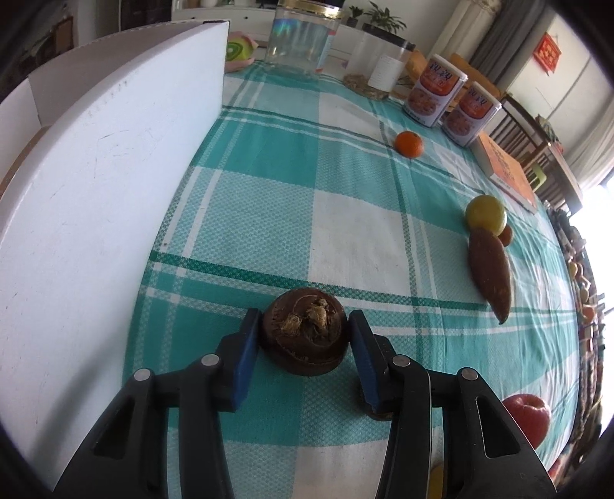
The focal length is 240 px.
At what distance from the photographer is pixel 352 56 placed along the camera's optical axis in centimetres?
26.0

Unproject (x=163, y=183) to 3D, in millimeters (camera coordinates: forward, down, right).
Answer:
(126, -45, -89)

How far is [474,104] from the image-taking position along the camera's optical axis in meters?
0.25

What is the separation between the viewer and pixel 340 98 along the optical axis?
0.27m

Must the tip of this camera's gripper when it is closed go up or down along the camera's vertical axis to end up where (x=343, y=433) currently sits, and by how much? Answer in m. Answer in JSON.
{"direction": "down", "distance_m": 0.069}

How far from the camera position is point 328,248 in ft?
0.52

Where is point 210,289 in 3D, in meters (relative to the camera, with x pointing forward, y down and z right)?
(0.128, 0.020, -0.053)

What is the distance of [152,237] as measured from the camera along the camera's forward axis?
12.6 centimetres

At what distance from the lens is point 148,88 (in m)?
0.07

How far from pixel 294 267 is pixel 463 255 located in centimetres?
16.9

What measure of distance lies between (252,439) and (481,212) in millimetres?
272

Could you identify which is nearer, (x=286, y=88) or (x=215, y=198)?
(x=215, y=198)

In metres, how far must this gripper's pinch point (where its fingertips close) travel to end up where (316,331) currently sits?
0.03

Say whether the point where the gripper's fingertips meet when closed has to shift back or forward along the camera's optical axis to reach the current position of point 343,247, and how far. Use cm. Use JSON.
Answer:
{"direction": "forward", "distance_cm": 3.1}

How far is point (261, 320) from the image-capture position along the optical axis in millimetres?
112

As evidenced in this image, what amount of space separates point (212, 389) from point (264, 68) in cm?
37.9

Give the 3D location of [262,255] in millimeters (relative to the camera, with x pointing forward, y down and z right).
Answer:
(145, 1, -26)

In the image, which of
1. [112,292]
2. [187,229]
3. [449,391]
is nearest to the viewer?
[449,391]

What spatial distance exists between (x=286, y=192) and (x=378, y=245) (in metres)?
0.08

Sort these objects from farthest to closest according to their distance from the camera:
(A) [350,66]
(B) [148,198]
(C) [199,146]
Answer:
(A) [350,66]
(C) [199,146]
(B) [148,198]

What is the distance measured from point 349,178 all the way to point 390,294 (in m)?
0.10

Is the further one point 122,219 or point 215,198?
point 215,198

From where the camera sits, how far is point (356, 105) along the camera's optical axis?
0.875ft

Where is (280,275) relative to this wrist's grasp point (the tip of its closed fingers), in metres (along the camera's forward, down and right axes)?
(0.011, -0.022, -0.014)

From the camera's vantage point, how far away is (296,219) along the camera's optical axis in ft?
0.53

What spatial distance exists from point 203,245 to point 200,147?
0.310 ft

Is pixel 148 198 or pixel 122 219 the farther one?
pixel 148 198
